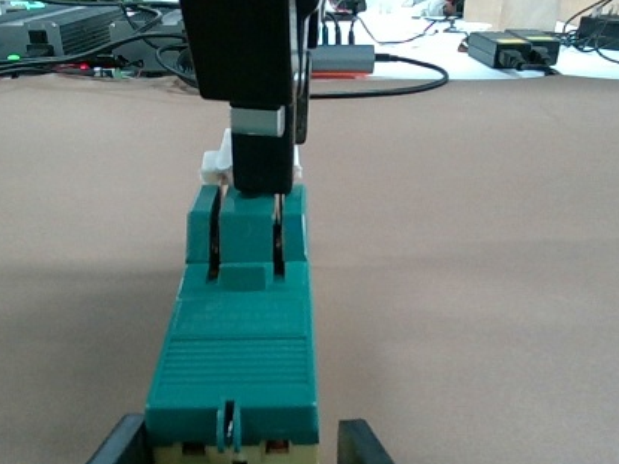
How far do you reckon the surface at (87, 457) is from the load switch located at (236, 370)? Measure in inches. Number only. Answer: 2.0
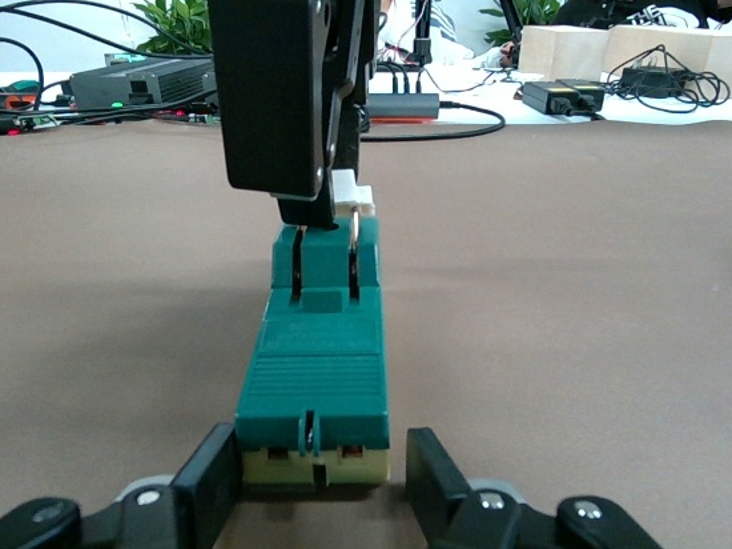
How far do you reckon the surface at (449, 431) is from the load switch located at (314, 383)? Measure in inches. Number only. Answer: 2.0
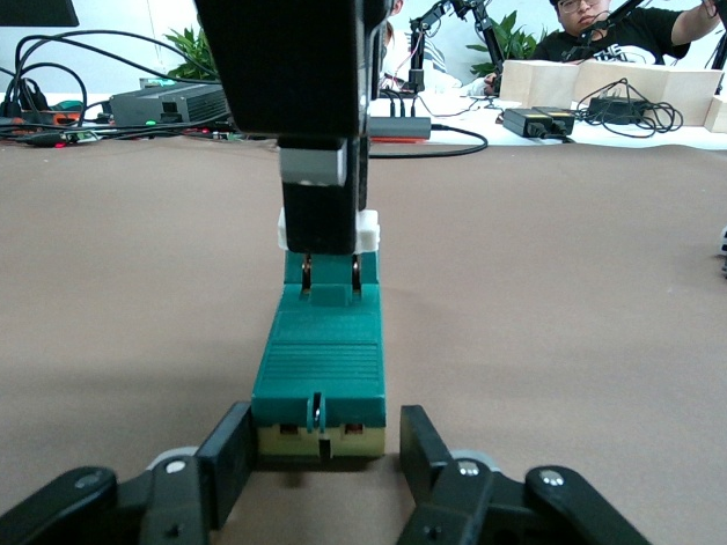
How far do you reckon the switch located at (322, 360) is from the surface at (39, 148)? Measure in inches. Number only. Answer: 24.8
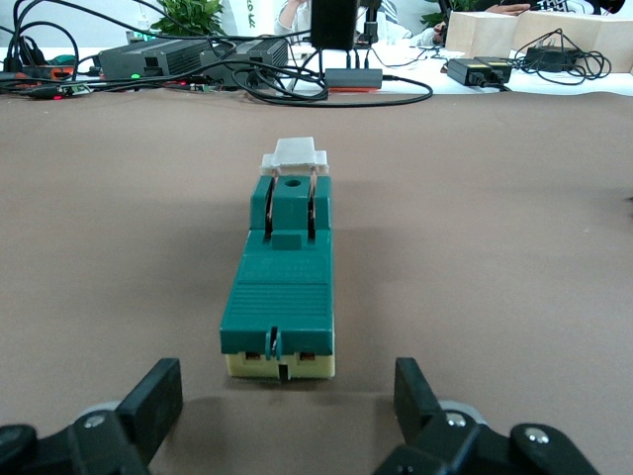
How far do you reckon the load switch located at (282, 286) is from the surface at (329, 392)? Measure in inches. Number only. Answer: 1.8
